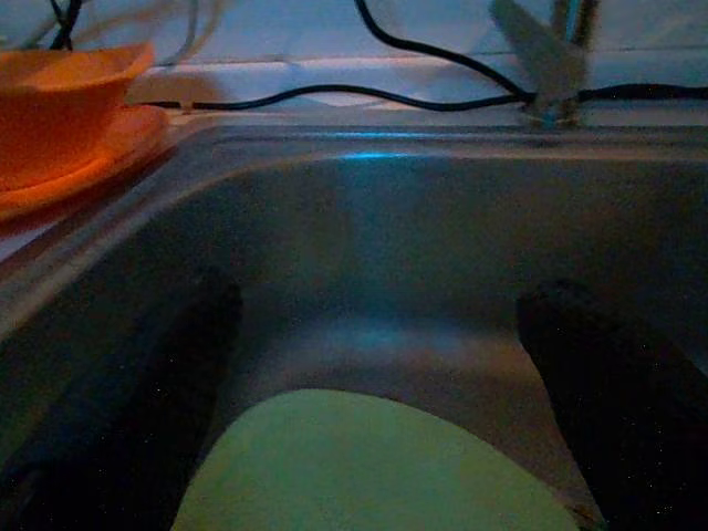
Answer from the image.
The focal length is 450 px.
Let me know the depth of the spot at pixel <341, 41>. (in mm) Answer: Approximately 357 millimeters
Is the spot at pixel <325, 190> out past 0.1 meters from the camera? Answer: Yes
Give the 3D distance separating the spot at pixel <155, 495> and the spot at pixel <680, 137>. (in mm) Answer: Approximately 346 millimeters
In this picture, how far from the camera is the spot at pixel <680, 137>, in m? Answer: Approximately 0.287 meters
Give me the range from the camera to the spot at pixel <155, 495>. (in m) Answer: Approximately 0.065 meters
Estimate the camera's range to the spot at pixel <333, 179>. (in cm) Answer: Approximately 31.0 centimeters
